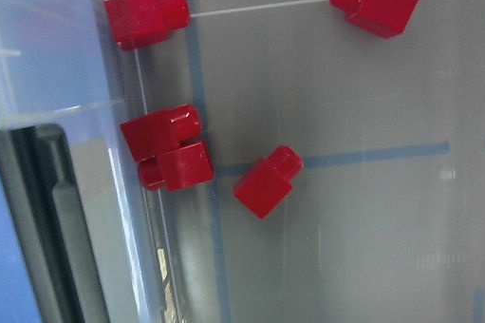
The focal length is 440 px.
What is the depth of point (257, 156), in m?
0.38
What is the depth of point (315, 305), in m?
0.41
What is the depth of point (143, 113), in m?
0.36
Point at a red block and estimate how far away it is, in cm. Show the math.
Pixel: (261, 189)
Edges: (246, 204), (296, 154)
Size in pixels = √((296 - 246)² + (204 - 154)²) = 71 px
Physical size ≈ 5.6 cm
Depth = focal length × physical size / size in pixels = 440 × 5.6 / 71 = 34.7 cm
